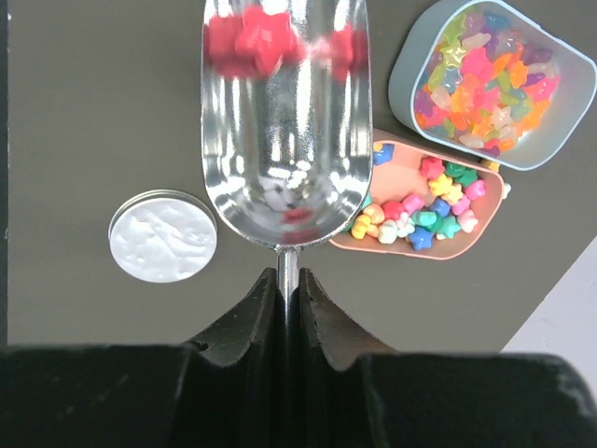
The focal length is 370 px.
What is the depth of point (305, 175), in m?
0.12
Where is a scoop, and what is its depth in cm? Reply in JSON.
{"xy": [284, 140], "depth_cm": 12.2}
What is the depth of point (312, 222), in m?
0.13
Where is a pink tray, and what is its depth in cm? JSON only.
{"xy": [373, 245], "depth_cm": 34.3}
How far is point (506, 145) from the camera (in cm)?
35.8
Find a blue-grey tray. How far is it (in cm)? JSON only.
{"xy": [403, 89], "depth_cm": 27.9}
